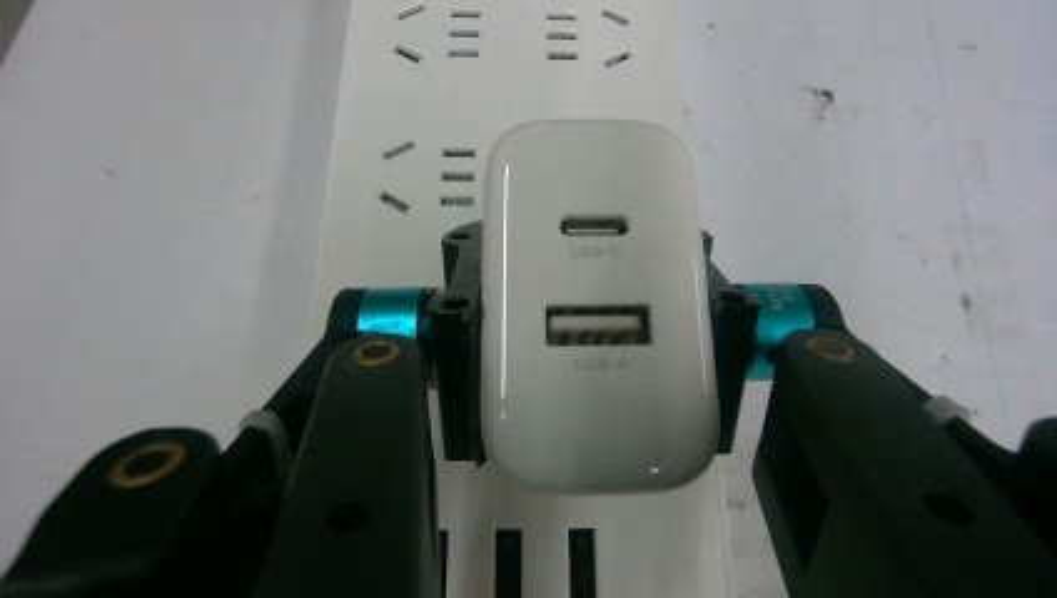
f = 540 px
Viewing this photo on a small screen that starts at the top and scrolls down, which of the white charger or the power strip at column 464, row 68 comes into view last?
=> the white charger
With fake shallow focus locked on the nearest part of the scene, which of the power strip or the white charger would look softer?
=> the power strip
